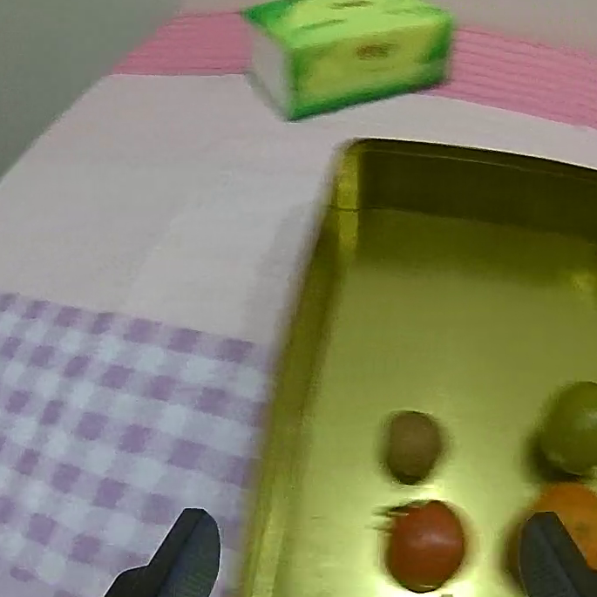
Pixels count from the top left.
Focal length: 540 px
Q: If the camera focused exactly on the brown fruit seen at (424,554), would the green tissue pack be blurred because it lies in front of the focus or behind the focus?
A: behind the focus
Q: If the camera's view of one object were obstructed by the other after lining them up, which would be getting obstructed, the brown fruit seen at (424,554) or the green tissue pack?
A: the green tissue pack
